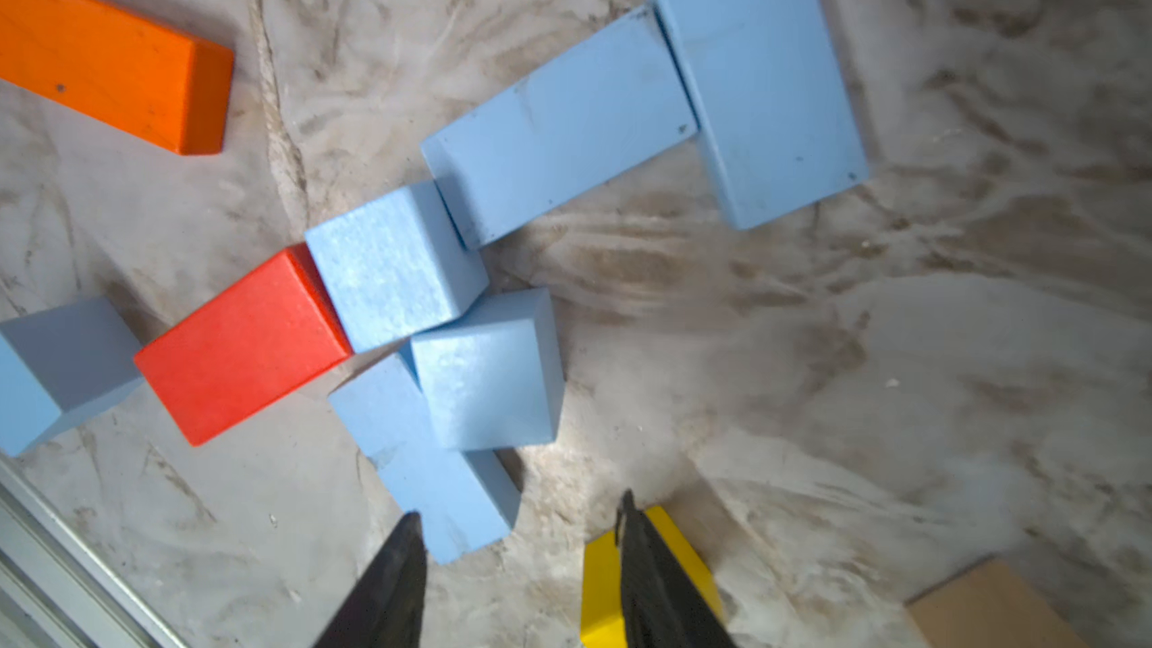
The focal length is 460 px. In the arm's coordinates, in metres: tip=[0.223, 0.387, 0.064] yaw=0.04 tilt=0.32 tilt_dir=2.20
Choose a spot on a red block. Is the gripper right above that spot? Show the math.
Red block: at (235, 345)
Spot straight below the gripper: (555, 426)
Offset right in the image ≈ -0.078 m
Offset up in the image ≈ 0.030 m
Image right, in the arm's axes = (cos(yaw), sin(yaw)) = (cos(0.04), sin(0.04)) = (0.999, 0.040)
Image up, in the arm's axes = (-sin(yaw), cos(yaw)) = (-0.040, 0.999)
Move = offset right × image right + offset up × image up = -0.078 × (0.999, 0.040) + 0.030 × (-0.040, 0.999) = (-0.079, 0.027) m
New position = tip + move = (0.223, 0.387) + (-0.079, 0.027) = (0.144, 0.414) m
Length of the move = √((-0.079)² + 0.027²) = 0.083 m
Lined up (within 0.02 m)? 0.083 ≥ 0.02, so no
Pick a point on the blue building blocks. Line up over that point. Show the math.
Blue building blocks: at (389, 268)
Spot straight below the gripper: (555, 426)
Offset right in the image ≈ -0.034 m
Offset up in the image ≈ 0.050 m
Image right, in the arm's axes = (cos(yaw), sin(yaw)) = (cos(0.04), sin(0.04)) = (0.999, 0.040)
Image up, in the arm's axes = (-sin(yaw), cos(yaw)) = (-0.040, 0.999)
Move = offset right × image right + offset up × image up = -0.034 × (0.999, 0.040) + 0.050 × (-0.040, 0.999) = (-0.036, 0.049) m
New position = tip + move = (0.223, 0.387) + (-0.036, 0.049) = (0.187, 0.436) m
Length of the move = √((-0.036)² + 0.049²) = 0.061 m
Already lined up (within 0.02 m)? 0.061 ≥ 0.02, so no
